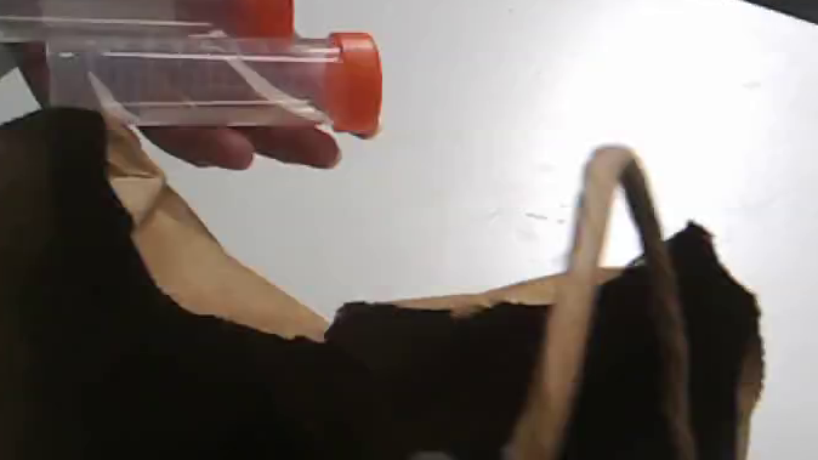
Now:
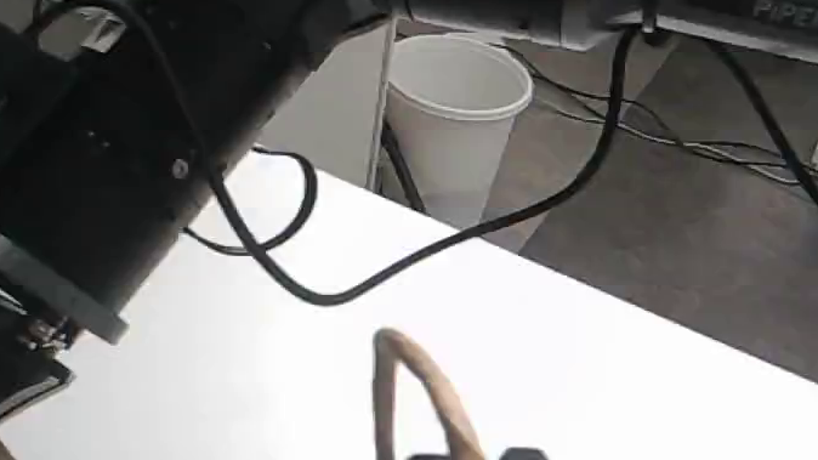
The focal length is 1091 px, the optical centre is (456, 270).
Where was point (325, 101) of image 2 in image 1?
out of view
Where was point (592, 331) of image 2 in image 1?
[765, 51]
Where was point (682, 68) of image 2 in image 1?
out of view
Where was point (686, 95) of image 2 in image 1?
out of view
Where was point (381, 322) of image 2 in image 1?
[534, 55]
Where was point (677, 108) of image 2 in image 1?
out of view
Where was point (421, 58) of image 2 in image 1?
out of view
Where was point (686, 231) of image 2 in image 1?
out of view
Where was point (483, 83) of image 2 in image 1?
out of view
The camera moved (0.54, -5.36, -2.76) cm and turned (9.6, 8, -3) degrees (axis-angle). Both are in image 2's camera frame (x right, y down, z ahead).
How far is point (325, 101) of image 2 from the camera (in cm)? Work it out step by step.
Same point in image 1: out of view, so can't triangulate
Depth by eye ≈ 163.3 cm
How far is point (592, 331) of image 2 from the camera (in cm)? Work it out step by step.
Same point in image 1: (765, 51)
Lens distortion: small
Without the rotation = (765, 51) rotated by (-9.6, -8, 3) degrees = (607, 252)
Shift in y = 252 - 331 = -79 px
Pixels from centre = 252 - 270 = -18 px
Depth = (focal length * move down - pixels from centre * move ahead) / shift = (1091 * (-5.36) - (-18) * (-2.76)) / (-79) = (-5847.76 - 49.68) / (-79) = -5897.44 / (-79) = 74.7 cm
